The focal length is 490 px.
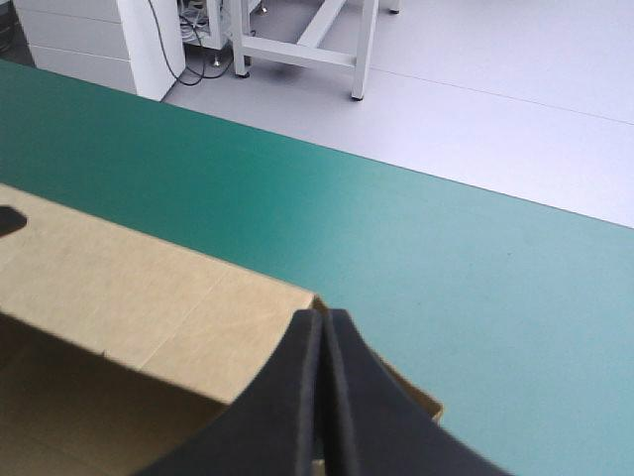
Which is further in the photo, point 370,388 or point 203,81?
point 203,81

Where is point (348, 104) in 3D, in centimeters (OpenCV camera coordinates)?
(14.5, -49.8, 220.8)

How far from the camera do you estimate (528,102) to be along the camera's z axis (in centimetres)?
227.7

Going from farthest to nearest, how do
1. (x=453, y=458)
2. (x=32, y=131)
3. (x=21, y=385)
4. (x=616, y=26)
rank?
(x=616, y=26) > (x=32, y=131) > (x=21, y=385) > (x=453, y=458)

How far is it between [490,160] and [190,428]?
1788 mm

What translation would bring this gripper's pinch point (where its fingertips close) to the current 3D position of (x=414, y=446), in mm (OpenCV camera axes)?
(12, -1, -56)

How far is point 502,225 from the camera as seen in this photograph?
2.049 ft

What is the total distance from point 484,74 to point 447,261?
82.70 inches

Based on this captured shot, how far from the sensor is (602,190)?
1885 mm

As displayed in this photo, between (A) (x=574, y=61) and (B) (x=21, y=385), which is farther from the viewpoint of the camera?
(A) (x=574, y=61)

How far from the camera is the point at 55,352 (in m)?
0.474

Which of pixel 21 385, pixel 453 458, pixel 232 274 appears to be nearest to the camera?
pixel 453 458

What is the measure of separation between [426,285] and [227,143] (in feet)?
1.129

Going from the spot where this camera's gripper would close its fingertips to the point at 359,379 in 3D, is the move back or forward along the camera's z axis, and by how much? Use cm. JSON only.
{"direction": "back", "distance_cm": 3.6}

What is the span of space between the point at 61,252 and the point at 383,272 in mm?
345

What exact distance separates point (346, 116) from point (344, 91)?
196 mm

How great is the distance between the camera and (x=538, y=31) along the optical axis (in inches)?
109.58

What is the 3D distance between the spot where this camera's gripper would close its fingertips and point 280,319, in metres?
0.187

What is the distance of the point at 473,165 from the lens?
1949 mm

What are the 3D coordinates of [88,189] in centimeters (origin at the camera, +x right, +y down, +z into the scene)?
(-28.7, -3.2, 62.3)

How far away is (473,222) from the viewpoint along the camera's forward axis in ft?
2.051

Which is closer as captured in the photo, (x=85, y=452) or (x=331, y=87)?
(x=85, y=452)

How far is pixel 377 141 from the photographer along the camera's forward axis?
2.028 m

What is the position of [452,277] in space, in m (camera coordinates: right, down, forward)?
(0.157, 0.071, 0.564)

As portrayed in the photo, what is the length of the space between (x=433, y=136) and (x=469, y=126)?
18.6 centimetres

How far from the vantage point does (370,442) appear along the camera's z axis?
0.067 meters

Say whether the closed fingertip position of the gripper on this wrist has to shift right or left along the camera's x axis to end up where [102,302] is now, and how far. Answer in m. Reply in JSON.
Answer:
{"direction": "left", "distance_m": 0.132}
